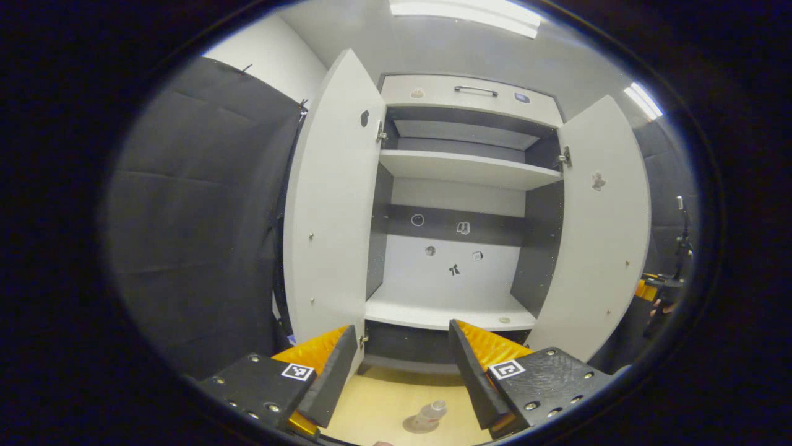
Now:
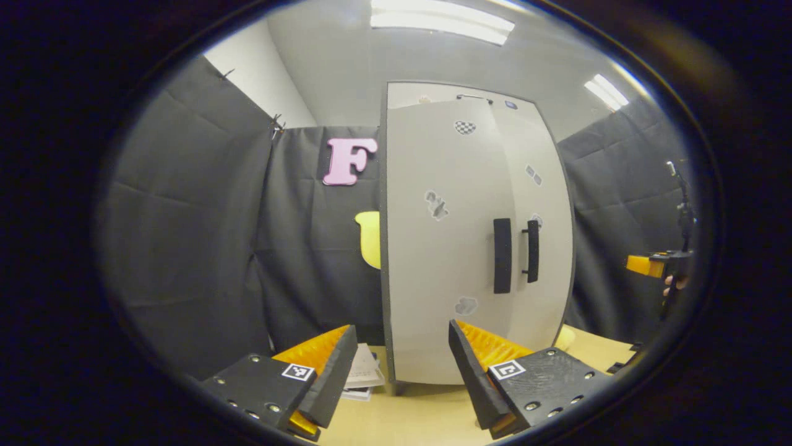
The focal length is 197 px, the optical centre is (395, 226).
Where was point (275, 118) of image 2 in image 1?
[301, 103]
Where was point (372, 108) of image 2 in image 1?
hidden
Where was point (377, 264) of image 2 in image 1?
hidden
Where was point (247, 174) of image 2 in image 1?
[271, 156]
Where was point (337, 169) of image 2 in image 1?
hidden
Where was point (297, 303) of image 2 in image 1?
hidden
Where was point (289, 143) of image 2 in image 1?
hidden
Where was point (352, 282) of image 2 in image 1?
hidden
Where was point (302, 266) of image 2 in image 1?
hidden
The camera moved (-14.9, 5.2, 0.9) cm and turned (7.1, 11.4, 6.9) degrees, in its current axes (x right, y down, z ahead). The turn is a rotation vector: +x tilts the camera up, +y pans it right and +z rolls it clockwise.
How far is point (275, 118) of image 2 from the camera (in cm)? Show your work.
Same point in image 1: (301, 103)
Lens distortion: too large to triangulate
Depth by eye ≈ 95.6 cm
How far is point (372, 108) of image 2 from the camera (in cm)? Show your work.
Same point in image 1: hidden, so can't triangulate
Depth by eye ≈ 221.3 cm
